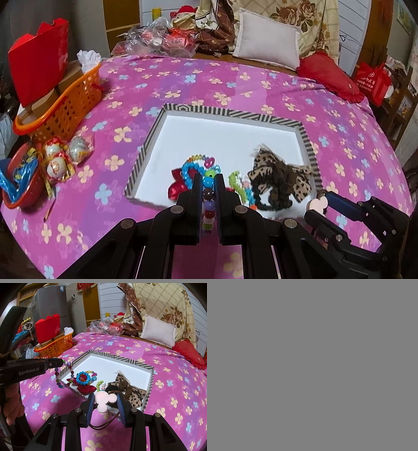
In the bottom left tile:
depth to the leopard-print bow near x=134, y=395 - 21.3 cm
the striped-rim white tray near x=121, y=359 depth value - 33.9 cm
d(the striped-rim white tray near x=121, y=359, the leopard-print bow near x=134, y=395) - 18.0 cm
